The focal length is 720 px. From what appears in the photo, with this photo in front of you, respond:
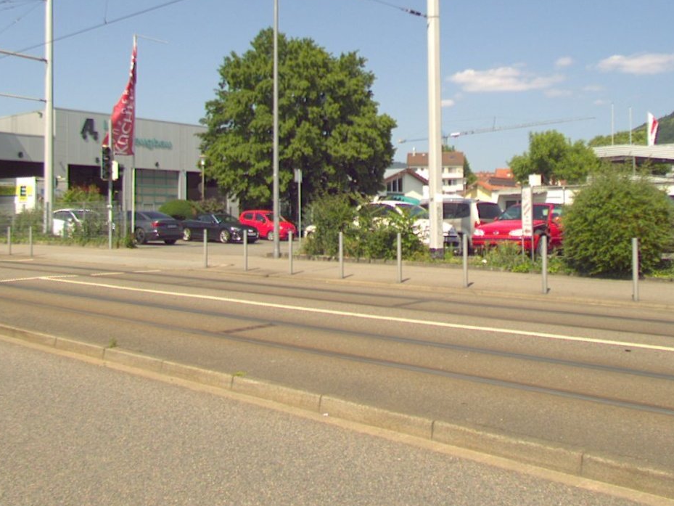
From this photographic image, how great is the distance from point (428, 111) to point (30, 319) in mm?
10229

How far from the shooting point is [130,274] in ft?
54.7

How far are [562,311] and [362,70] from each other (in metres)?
38.6

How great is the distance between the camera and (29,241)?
28.8 m

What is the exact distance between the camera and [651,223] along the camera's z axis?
42.9ft

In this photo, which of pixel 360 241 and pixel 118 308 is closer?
pixel 118 308

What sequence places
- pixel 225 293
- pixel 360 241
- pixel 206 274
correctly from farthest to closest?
pixel 360 241, pixel 206 274, pixel 225 293

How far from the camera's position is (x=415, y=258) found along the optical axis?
17077mm

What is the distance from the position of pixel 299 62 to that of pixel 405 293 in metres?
31.2

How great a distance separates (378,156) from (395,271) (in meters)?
26.5

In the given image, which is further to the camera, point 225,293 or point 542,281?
point 542,281

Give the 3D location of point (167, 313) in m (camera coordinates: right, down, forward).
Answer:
(-2.28, 0.78, 9.87)

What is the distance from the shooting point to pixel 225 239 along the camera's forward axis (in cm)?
3353

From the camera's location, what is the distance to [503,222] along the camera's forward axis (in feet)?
58.2

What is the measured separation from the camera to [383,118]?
42295mm

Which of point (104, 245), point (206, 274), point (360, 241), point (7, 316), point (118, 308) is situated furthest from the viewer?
point (104, 245)

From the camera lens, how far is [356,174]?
4284cm

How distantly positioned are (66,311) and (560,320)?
21.7ft

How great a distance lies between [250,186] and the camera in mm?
41398

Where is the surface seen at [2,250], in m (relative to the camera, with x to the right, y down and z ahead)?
(-12.70, -0.14, 27.67)

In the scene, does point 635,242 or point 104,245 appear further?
point 104,245

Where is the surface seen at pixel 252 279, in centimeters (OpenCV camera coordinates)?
(-182, 53, 1565)

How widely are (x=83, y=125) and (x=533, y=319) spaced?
1930 inches
